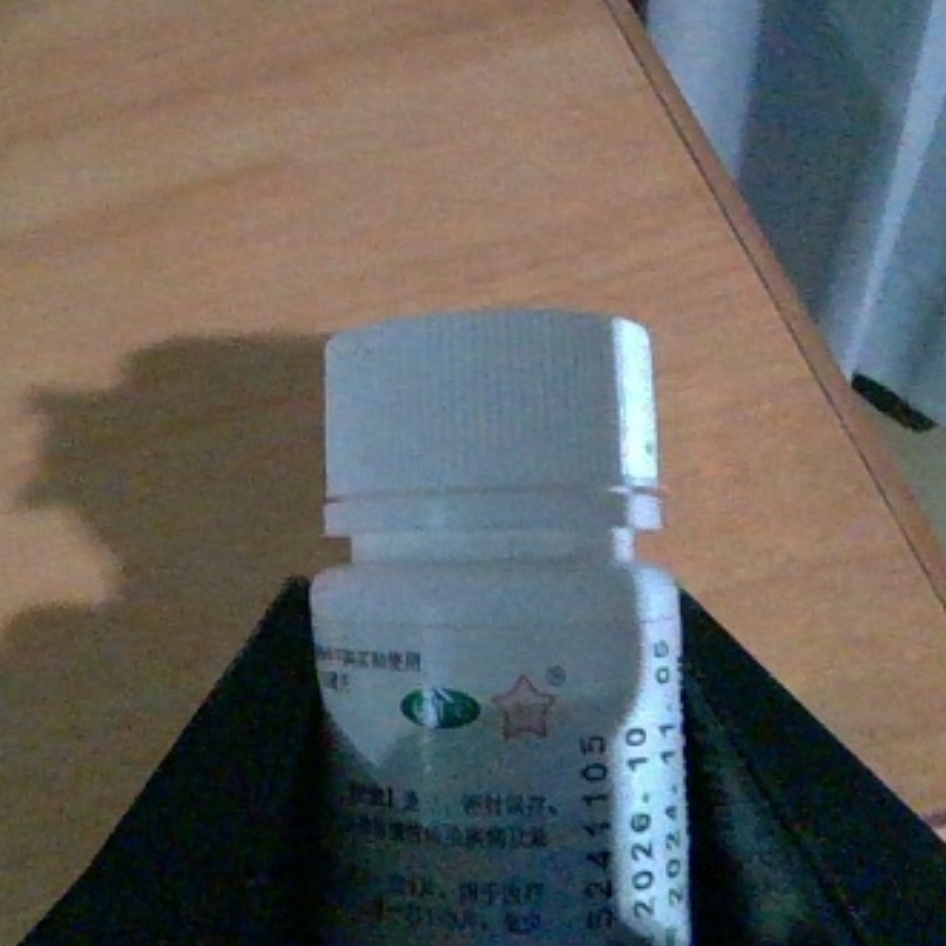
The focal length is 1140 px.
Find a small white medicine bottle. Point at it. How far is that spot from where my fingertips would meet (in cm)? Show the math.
Where the fingertips would meet: at (473, 626), depth ~ 10.0 cm
Small white medicine bottle: at (493, 630), depth ~ 7.7 cm
Forward = object depth - fingertip depth = 7.7 - 10.0 = -2.3 cm
Right of the fingertips ~ 0.0 cm
Down from the fingertips ~ -0.5 cm
Total distance = sqrt(forward**2 + right**2 + down**2) = sqrt((-2.3)**2 + 0.0**2 + (-0.5)**2) = 2.4 cm
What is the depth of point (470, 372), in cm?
8.5
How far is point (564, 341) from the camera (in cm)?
8.6
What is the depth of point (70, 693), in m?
0.20
